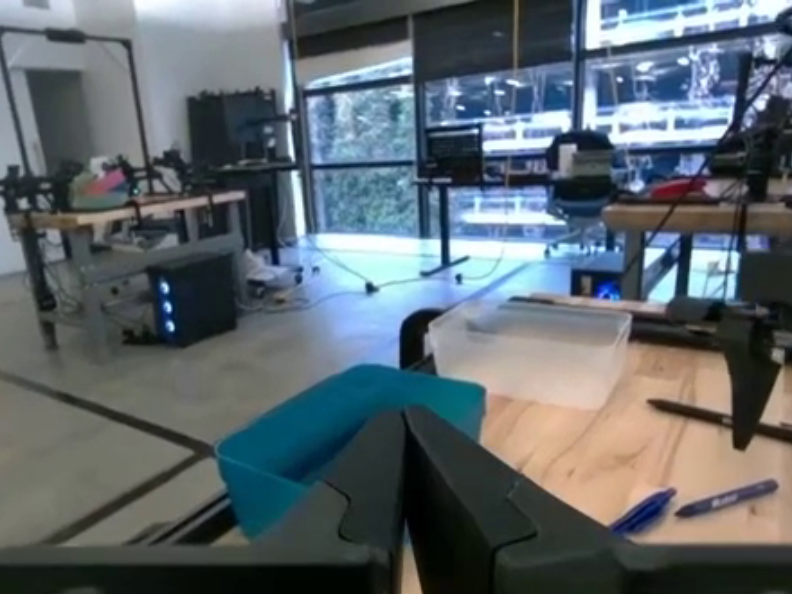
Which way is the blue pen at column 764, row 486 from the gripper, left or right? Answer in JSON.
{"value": "right"}
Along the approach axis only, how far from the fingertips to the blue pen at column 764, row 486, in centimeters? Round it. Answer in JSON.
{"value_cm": 25}
